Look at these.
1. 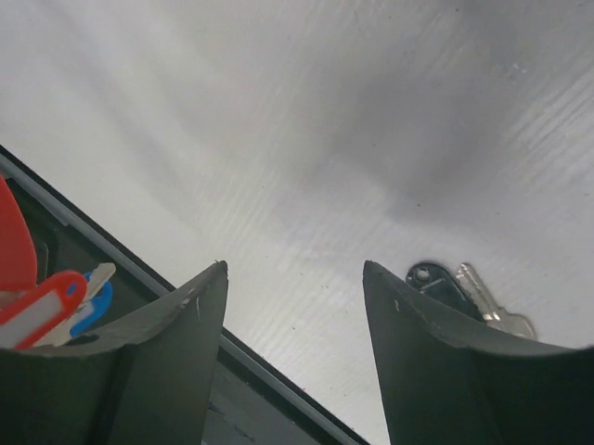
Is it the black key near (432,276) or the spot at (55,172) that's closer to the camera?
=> The black key near (432,276)
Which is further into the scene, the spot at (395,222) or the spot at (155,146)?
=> The spot at (155,146)
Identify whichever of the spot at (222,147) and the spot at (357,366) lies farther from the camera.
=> The spot at (357,366)
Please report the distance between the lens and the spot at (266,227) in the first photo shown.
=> 203 mm
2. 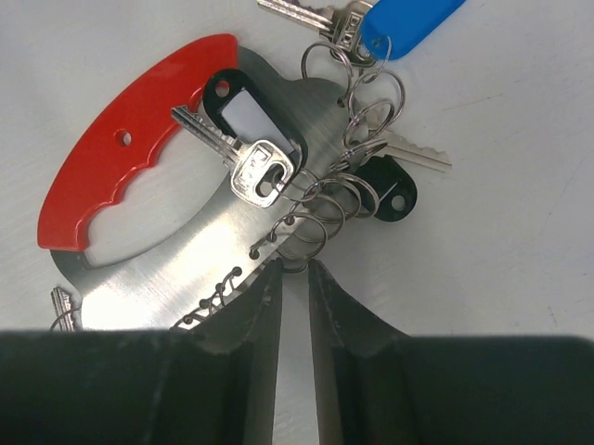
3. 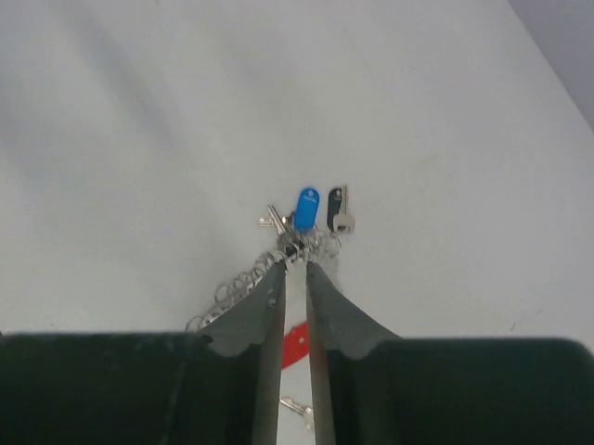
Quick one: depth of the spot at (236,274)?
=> 351 mm
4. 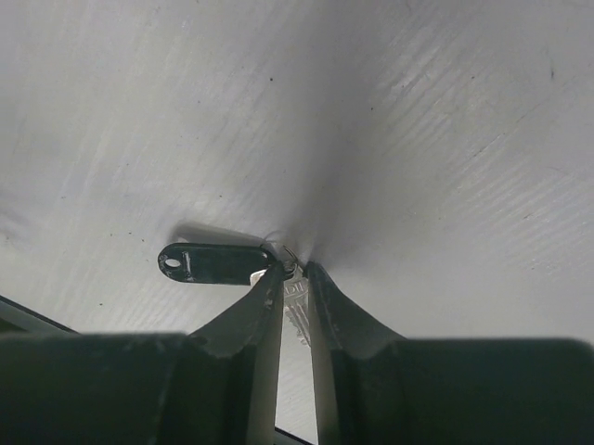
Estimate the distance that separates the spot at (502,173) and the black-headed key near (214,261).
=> 111 mm
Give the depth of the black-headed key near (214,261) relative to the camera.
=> 148 mm
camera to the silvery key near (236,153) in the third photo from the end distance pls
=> 142 mm
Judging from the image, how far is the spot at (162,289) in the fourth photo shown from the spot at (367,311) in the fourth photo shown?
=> 94 mm
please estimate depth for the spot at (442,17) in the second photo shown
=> 146 mm
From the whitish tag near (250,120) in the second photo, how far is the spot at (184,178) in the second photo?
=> 38 mm
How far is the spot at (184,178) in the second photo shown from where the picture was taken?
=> 152 mm
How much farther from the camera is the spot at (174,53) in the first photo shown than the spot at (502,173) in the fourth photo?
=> 56 mm
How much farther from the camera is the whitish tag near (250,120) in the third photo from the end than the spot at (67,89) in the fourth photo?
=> 24 mm
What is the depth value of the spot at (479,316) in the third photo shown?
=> 432 mm
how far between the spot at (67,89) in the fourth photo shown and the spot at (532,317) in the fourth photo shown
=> 199 mm
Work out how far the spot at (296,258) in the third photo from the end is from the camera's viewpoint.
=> 150 mm
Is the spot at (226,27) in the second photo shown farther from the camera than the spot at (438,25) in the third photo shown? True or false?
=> False
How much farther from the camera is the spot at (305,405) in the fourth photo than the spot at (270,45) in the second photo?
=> 64 mm
